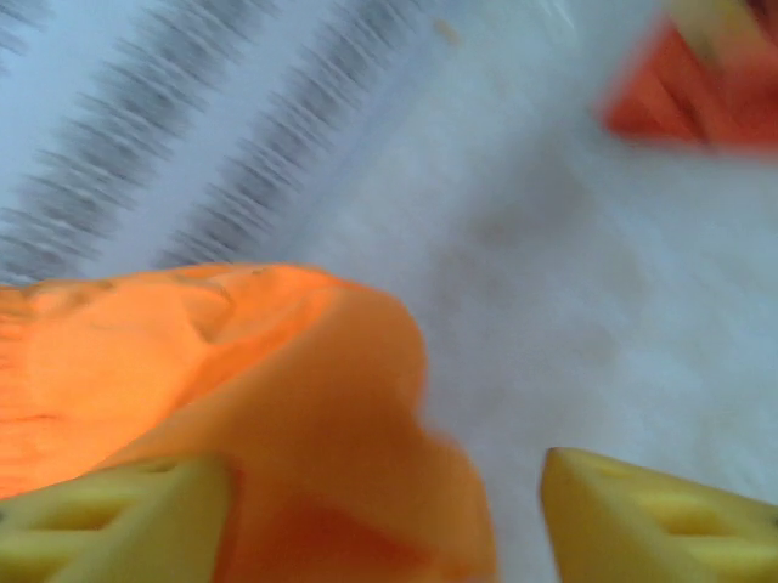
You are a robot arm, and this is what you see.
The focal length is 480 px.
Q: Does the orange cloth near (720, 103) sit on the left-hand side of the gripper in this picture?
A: no
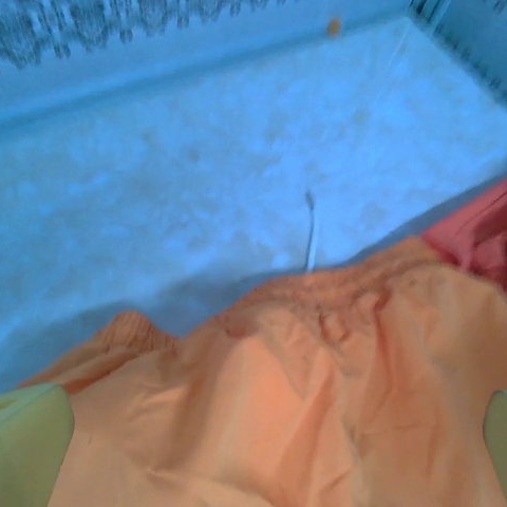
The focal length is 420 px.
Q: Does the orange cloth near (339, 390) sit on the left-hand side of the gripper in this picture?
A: no
